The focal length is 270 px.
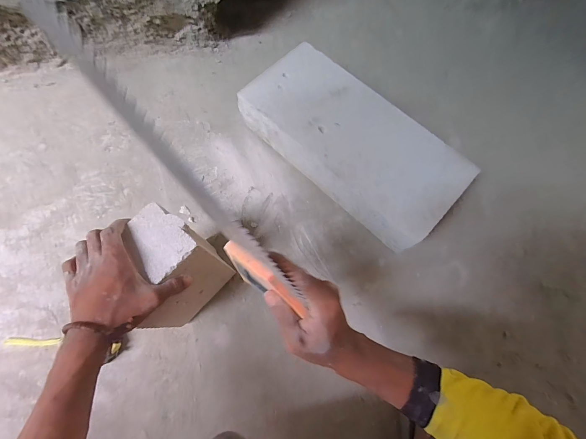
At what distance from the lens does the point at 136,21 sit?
2.025 ft

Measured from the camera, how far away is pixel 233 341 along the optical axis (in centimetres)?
50.9

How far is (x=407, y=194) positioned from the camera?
48.9 centimetres

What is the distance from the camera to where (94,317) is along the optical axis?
28.2cm

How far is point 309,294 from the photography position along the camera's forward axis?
26.0 centimetres

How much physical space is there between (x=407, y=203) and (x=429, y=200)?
0.041 metres

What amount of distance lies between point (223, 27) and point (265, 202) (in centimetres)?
52.2

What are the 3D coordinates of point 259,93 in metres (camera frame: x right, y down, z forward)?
(-0.069, -0.258, 0.552)

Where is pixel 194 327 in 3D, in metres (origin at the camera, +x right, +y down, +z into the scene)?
(-0.186, 0.205, 0.512)

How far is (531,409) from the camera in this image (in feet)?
0.930

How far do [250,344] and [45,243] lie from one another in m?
0.472

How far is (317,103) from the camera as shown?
54.4 centimetres

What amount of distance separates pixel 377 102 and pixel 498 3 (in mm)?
620

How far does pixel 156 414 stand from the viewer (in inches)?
18.47

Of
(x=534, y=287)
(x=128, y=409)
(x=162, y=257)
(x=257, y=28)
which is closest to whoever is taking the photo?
(x=162, y=257)

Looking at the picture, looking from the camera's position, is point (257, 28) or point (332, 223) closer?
point (332, 223)

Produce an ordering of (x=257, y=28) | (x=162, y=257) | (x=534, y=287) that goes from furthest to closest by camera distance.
(x=257, y=28) > (x=534, y=287) > (x=162, y=257)

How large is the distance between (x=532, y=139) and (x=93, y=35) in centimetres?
138.1

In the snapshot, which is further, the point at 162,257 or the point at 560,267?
the point at 560,267

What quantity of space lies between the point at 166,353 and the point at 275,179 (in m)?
0.404

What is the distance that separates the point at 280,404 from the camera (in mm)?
478

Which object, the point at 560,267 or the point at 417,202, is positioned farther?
the point at 560,267

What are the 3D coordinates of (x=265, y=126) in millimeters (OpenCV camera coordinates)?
(-58, -196, 568)
